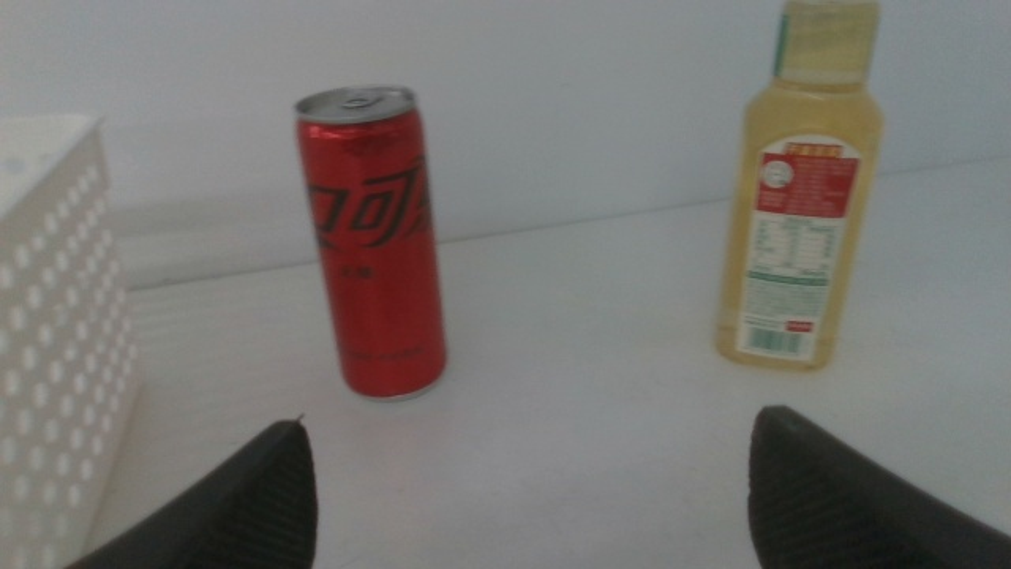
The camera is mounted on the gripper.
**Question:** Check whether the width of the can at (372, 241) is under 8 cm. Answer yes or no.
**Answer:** Yes

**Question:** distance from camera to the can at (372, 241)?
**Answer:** 12.7 in

